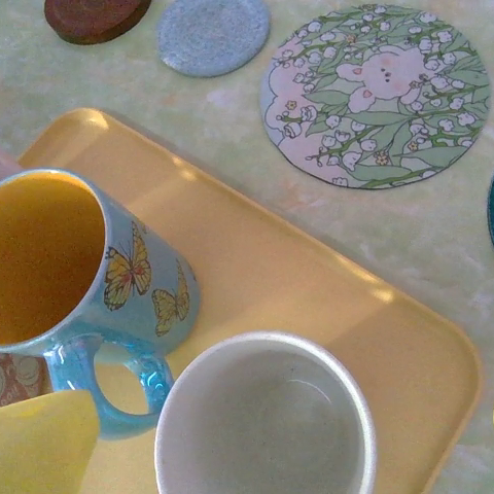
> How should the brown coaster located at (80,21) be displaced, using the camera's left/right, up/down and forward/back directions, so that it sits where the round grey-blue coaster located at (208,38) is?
12.8 cm to the right, 3.1 cm down, 2.5 cm back.
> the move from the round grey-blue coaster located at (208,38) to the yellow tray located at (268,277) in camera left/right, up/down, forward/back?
5.8 cm to the right, 20.8 cm down, 8.2 cm back.
